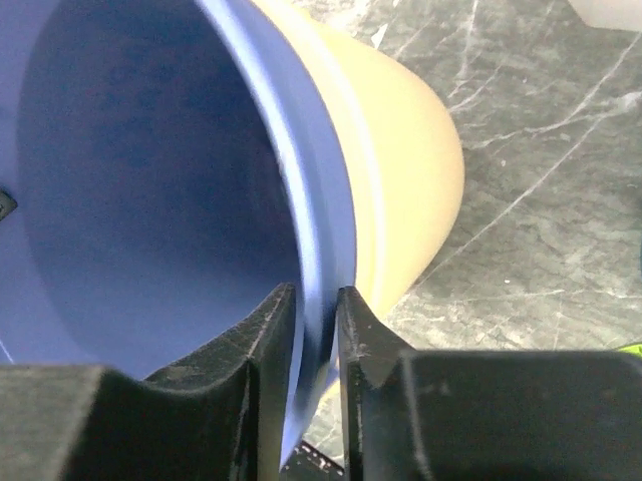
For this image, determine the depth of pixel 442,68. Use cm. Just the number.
41.2
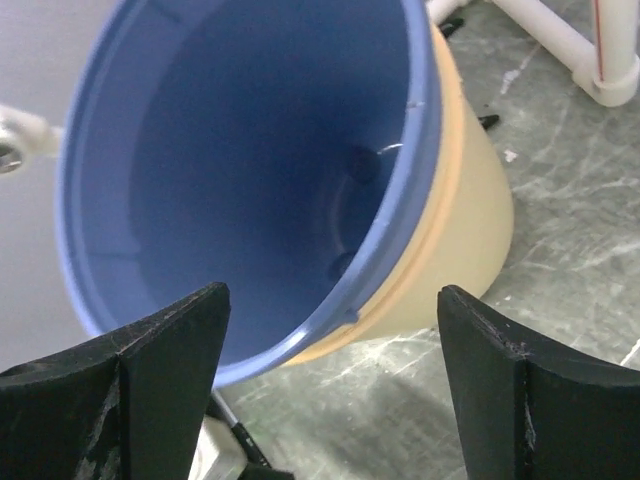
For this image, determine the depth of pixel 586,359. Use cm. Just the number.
7.8
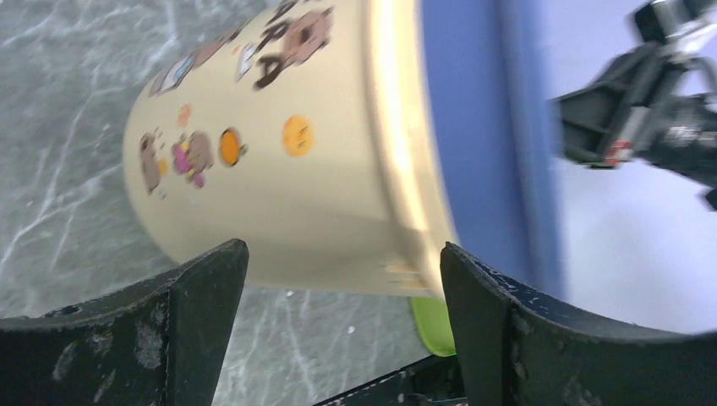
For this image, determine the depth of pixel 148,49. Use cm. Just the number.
40.2
